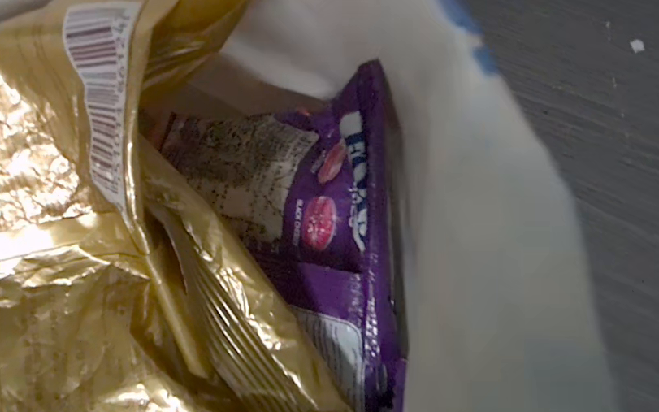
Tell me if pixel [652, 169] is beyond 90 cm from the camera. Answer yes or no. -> no
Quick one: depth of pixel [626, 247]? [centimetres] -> About 36.7 cm.
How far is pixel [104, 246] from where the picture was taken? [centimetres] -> The camera is 14.6 cm from pixel [104, 246].
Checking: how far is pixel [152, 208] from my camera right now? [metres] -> Roughly 0.151 m.
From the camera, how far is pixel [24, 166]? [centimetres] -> Roughly 13.8 cm.
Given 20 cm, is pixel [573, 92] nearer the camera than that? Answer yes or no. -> no
